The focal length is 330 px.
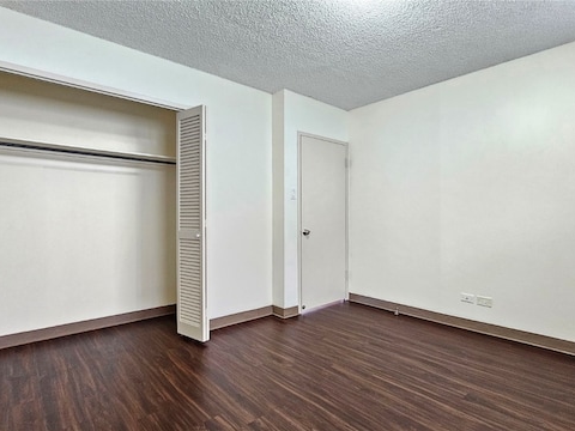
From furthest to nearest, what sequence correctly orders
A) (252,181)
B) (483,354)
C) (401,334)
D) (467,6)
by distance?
(252,181)
(401,334)
(483,354)
(467,6)

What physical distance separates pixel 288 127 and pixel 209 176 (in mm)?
1226

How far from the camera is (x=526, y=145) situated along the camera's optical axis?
2893 millimetres

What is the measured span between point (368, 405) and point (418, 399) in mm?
340

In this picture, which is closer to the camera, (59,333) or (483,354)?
(483,354)

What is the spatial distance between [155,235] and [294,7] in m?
2.87

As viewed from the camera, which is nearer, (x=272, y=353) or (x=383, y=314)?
(x=272, y=353)

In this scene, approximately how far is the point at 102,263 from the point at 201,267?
4.24ft

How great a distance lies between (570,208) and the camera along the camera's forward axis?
2.63 metres

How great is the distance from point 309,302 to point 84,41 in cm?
337

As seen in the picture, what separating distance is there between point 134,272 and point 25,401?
68.1 inches

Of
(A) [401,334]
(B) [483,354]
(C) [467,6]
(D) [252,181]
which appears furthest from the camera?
(D) [252,181]

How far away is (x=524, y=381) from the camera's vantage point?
2.23 meters

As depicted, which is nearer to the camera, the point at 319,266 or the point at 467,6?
the point at 467,6

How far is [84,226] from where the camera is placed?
3.60 m

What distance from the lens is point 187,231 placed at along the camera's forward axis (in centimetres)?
330

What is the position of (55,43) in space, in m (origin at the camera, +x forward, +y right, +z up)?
(2.70, -1.76, 1.31)

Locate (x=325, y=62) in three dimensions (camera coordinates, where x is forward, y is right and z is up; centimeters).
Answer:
(315, 37, 146)

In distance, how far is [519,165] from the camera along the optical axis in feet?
9.65

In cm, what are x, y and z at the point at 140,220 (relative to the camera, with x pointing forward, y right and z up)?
(394, -165, -6)

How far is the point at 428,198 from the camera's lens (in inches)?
144

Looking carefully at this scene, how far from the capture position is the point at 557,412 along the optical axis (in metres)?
1.86

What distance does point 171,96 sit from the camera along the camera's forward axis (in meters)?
3.30
